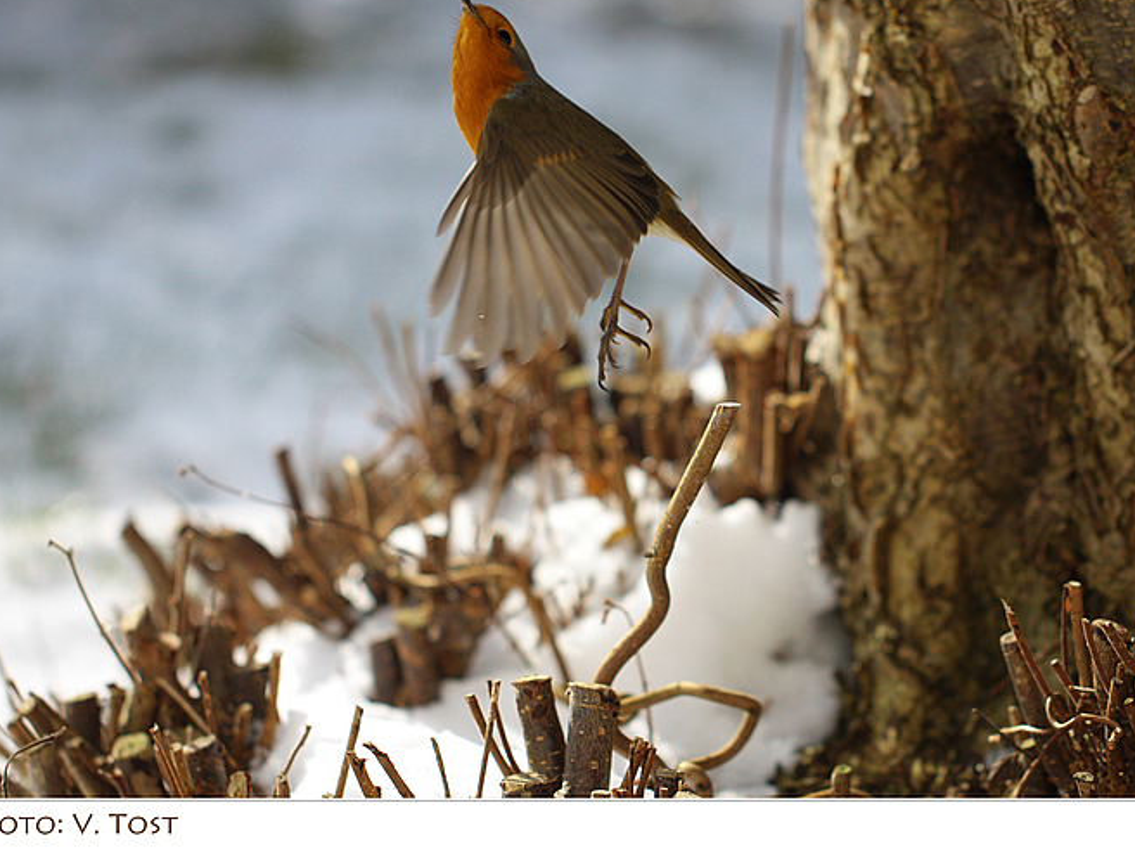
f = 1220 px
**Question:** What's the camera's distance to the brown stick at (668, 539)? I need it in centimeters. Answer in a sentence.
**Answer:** The distance from the camera to the brown stick at (668, 539) is 36.9cm.

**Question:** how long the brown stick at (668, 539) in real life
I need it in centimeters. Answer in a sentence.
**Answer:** The true length of the brown stick at (668, 539), not its pixel size, is 9.2cm.

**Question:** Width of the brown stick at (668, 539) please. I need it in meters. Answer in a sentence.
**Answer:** Width-wise, the brown stick at (668, 539) comes in at 0.006m.

